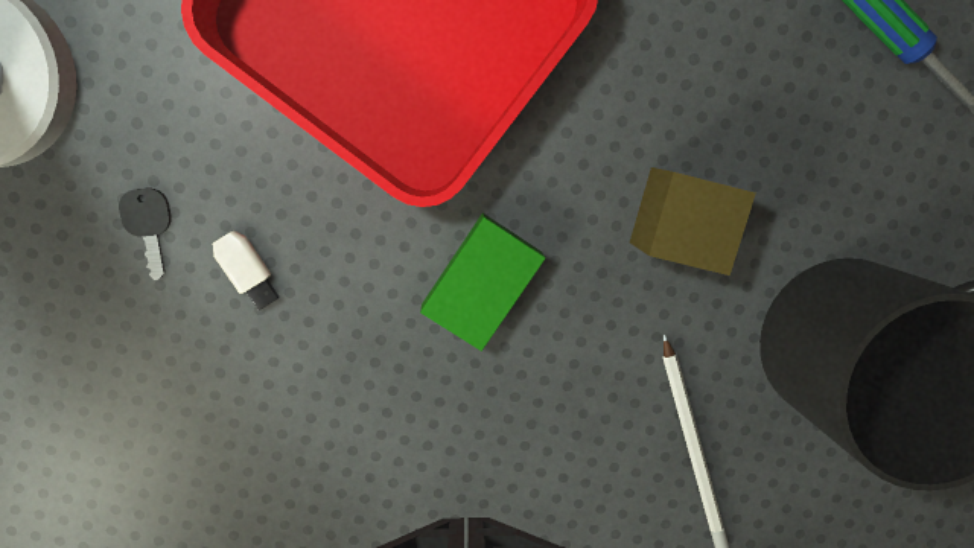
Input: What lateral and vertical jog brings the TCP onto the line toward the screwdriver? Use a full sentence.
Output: The planar move that aligns the end effector with the screwdriver is 0.216 metres to the right and 0.126 metres up.
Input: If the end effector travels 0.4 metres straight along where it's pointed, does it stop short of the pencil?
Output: nope
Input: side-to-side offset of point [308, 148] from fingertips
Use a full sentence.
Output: In the left-right direction, point [308, 148] is displaced from the claw by 0.079 metres to the left.
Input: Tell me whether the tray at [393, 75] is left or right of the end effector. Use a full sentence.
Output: The tray is positioned to the gripper's left.
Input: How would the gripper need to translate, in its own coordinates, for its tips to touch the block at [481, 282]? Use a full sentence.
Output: To land the fingertips on the block at [481, 282], translate the gripper 0.009 metres to the right, 0.007 metres up and 0.226 metres forward.
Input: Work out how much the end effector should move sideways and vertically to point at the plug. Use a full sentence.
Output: Aiming the tool tip at the plug without moving forward requires 0.111 metres to the left and 0.013 metres up.
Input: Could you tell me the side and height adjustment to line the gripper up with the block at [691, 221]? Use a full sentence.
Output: The gripper is lined up with the block at [691, 221] once it moves 0.108 metres to the right and 0.040 metres up.
